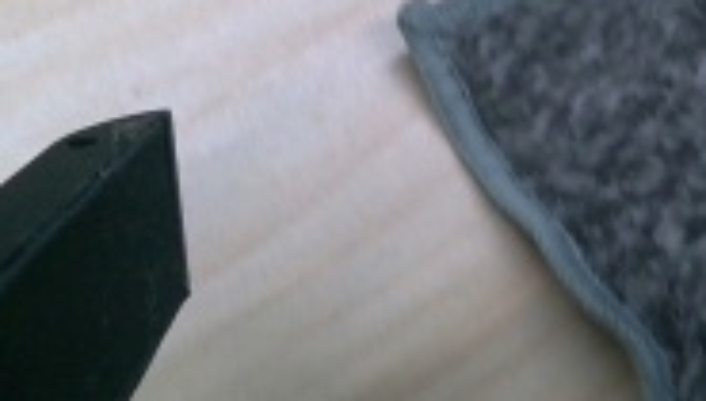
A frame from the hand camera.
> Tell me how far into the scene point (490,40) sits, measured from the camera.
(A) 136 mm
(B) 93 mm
A
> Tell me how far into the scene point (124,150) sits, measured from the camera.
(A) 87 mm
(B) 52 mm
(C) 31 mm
A
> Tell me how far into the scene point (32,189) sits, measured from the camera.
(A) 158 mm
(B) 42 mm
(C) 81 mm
C
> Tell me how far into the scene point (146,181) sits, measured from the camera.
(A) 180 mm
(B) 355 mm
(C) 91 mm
C
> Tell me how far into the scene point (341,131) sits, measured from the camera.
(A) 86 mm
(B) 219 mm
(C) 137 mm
C
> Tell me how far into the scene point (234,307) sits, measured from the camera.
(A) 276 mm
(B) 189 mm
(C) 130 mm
C
